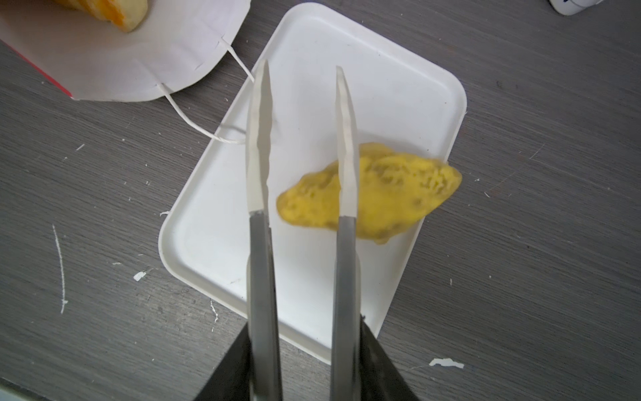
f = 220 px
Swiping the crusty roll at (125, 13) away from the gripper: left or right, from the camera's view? Left.
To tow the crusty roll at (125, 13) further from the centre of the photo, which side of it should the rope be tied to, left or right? Left.
